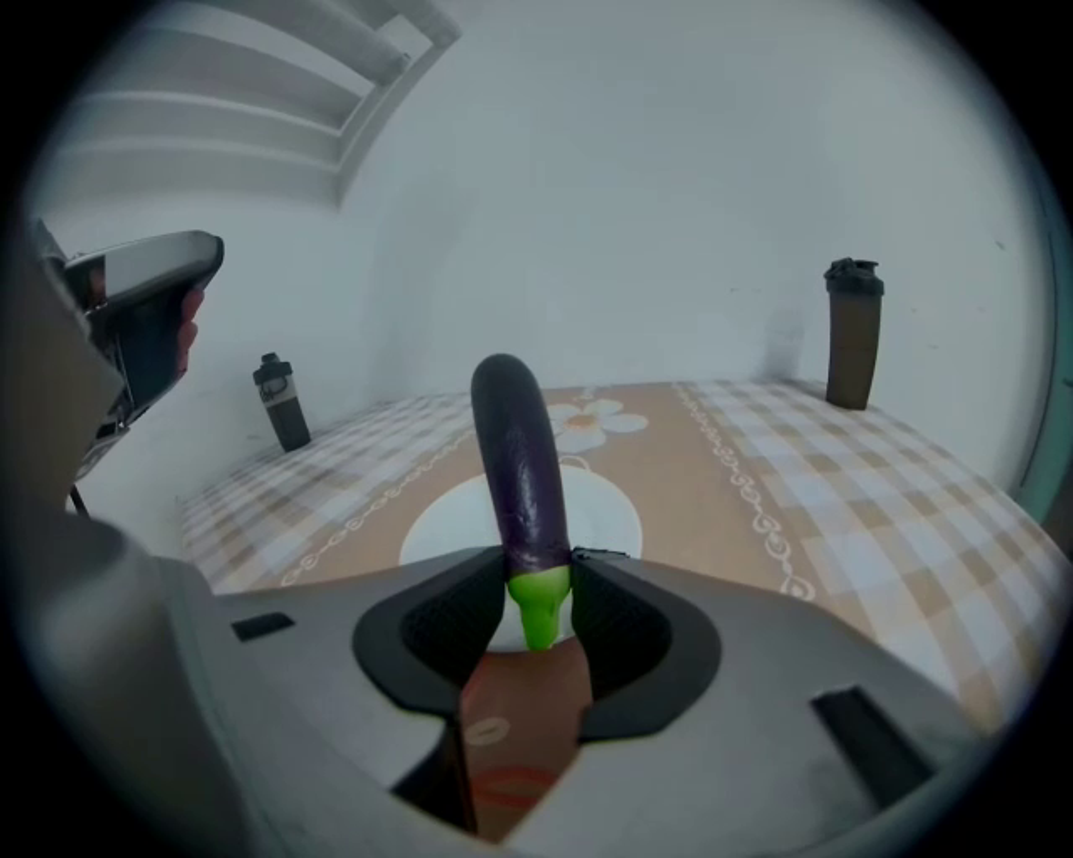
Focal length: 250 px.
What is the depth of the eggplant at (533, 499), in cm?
11.0
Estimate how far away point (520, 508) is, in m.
0.10
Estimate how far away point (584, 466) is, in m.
0.25
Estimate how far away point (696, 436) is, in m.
0.26
